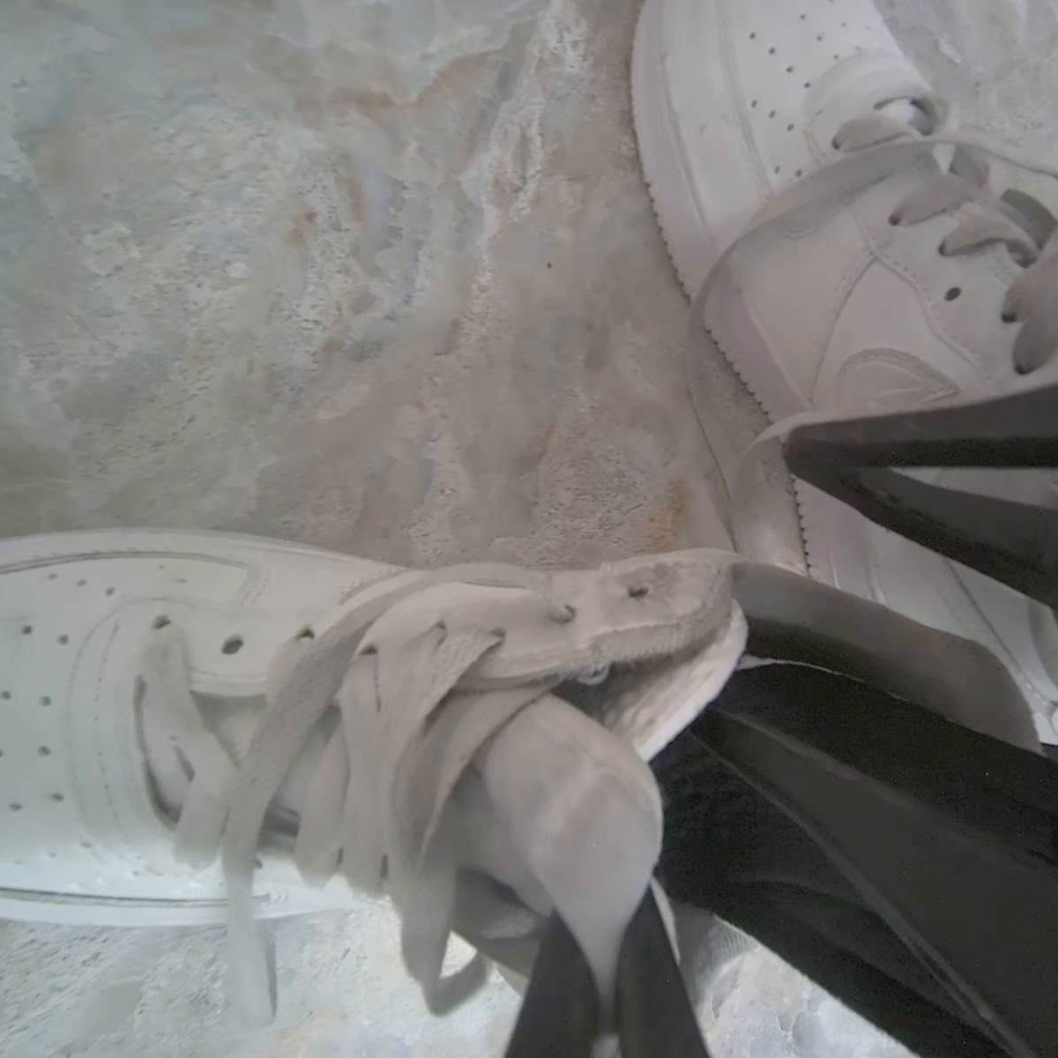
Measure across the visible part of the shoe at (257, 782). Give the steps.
Real span ≈ 13.1 cm
Opposite edges: (249, 1012), (267, 539)
Span in pixels = √((267 - 249)² + (1012 - 539)²) = 473 px
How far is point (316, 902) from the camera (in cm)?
14.7
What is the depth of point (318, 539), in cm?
18.0
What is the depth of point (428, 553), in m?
0.19
